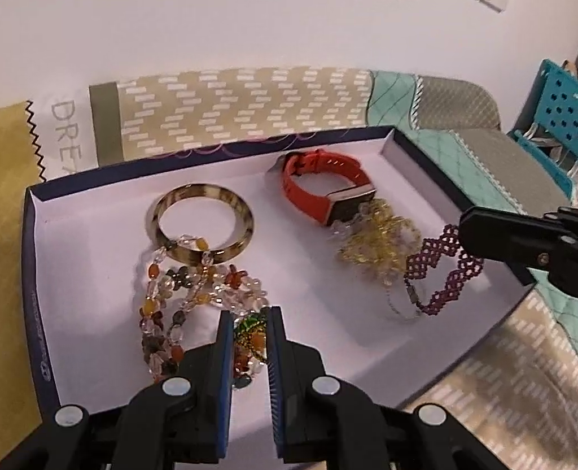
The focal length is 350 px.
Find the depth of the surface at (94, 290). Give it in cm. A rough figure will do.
The distance from the camera to the surface at (94, 290) is 16 cm.
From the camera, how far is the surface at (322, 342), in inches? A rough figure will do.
The surface at (322, 342) lies at roughly 7 in from the camera.
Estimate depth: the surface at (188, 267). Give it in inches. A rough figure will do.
Along the camera's viewing axis, the surface at (188, 267) is 7 in out.
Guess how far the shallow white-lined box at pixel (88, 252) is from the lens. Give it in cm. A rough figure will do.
The estimated depth of the shallow white-lined box at pixel (88, 252) from the camera is 17 cm.
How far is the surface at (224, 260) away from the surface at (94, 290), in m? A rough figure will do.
As the crow flies, the surface at (224, 260) to the surface at (94, 290) is 0.07 m.
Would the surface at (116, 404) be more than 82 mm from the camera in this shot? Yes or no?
yes
